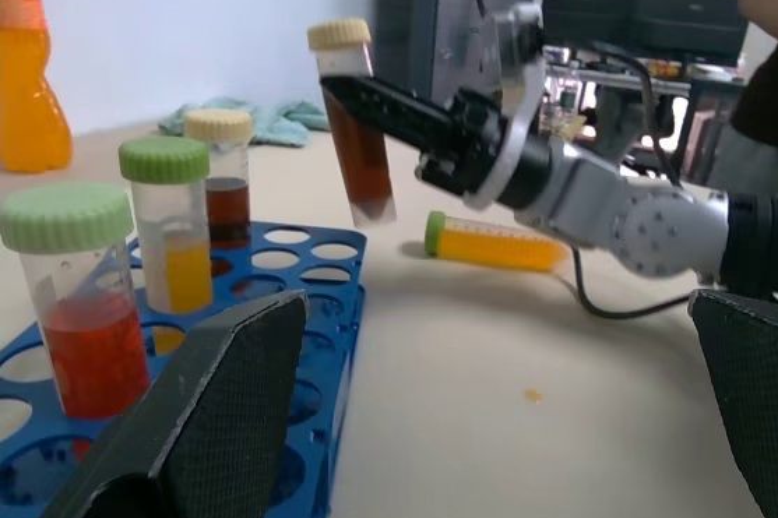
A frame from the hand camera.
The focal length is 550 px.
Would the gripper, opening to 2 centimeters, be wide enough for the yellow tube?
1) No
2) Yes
1
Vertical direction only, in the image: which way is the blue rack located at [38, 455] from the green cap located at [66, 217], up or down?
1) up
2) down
2
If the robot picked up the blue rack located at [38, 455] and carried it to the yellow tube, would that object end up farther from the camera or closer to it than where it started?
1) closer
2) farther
2
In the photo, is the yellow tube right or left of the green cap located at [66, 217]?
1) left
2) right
2
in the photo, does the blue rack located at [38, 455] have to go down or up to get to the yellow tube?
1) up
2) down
1
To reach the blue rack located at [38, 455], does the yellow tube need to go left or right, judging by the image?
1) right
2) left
2
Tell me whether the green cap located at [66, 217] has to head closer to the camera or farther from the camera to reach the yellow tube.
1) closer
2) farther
2
